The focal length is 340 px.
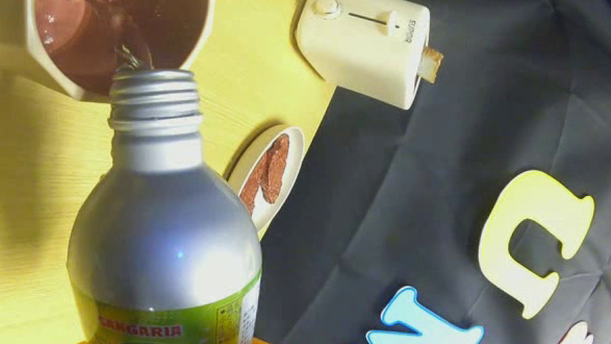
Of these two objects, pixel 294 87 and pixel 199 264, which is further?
pixel 294 87

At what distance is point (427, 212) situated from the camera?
2.396 ft

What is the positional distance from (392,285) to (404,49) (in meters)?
0.558

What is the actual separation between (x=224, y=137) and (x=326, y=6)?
244 mm

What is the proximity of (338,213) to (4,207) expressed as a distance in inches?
25.93

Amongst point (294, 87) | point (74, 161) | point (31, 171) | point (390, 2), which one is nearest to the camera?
point (31, 171)

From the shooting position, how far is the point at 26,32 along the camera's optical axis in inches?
3.06

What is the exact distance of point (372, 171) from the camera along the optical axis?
75.9 cm

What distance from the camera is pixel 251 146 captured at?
1.478 ft

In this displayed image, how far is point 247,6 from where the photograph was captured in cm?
33.9

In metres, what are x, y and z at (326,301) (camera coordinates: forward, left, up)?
(0.738, -0.066, -0.331)

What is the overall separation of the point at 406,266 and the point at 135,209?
0.735 metres

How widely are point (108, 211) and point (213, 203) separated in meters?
0.029

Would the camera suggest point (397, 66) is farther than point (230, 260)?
Yes

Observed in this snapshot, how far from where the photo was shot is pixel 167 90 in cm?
8.3

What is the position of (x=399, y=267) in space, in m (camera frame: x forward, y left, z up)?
(0.723, -0.224, -0.227)

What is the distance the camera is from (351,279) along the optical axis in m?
0.736

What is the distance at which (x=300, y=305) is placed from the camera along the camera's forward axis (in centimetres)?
74.5

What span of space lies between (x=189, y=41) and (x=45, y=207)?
194mm

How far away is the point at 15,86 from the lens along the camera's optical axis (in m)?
0.154

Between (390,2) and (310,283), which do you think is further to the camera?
(310,283)

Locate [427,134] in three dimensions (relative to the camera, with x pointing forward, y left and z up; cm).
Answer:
(75.0, -28.8, 9.9)

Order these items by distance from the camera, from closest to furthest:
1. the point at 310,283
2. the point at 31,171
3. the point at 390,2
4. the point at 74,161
the point at 31,171 → the point at 74,161 → the point at 390,2 → the point at 310,283
